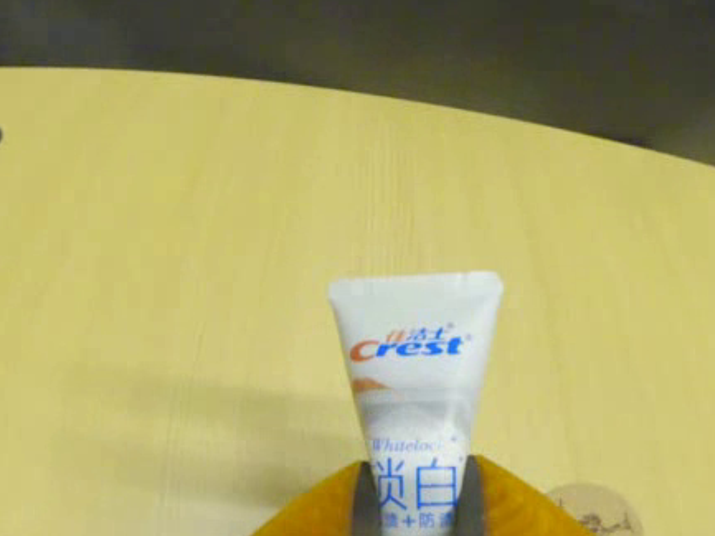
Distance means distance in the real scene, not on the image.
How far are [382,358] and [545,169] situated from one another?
445 millimetres

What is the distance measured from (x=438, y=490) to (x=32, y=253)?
356 mm

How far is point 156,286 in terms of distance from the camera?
346mm

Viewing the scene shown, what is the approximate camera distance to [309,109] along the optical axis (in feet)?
1.72

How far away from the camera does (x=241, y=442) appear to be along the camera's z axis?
0.937ft

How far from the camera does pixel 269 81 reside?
55.8 cm

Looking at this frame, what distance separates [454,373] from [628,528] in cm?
25.4

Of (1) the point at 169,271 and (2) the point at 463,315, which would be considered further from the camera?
(1) the point at 169,271

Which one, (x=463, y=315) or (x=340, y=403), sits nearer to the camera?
(x=463, y=315)

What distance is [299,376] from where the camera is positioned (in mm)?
319

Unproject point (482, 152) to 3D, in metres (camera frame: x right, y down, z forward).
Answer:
(0.127, -0.134, 0.511)

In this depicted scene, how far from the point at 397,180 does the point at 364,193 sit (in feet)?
0.12

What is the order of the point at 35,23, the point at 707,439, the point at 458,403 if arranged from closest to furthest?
the point at 458,403 → the point at 707,439 → the point at 35,23

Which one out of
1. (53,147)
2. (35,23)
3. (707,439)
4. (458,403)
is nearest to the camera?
(458,403)

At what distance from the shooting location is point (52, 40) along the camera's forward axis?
1.761ft

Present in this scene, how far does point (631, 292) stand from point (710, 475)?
0.19 m

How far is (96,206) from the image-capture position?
387 mm

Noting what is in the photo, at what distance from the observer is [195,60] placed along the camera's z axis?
562mm

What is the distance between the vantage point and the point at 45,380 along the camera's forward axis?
0.934ft

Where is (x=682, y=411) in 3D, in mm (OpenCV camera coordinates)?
(240, 127, 325)

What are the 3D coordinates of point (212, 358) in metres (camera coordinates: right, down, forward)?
(-0.092, 0.065, 0.318)

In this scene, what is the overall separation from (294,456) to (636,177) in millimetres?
499

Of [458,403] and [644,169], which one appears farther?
[644,169]
